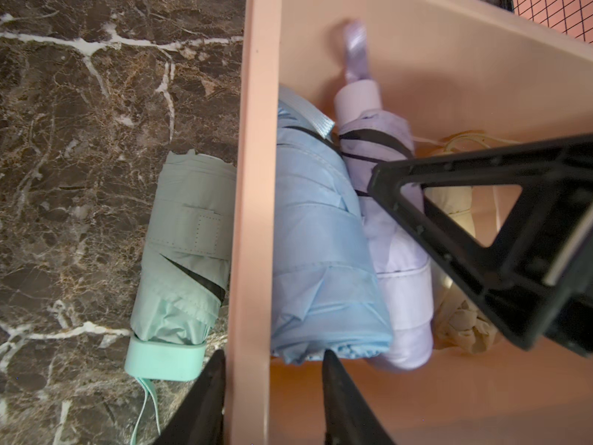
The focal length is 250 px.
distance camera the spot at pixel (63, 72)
19.0 cm or so.
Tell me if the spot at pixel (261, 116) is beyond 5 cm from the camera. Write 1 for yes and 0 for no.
1
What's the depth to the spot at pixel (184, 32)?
That's 22.9 cm.
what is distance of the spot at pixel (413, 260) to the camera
Approximately 12.8 cm.
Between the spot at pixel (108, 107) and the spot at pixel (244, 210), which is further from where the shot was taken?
The spot at pixel (108, 107).
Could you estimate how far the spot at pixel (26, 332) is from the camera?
16.4 cm from the camera.
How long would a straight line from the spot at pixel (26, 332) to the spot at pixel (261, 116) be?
approx 22.8 cm
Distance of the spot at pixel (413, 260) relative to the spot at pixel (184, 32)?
About 26.9 cm.
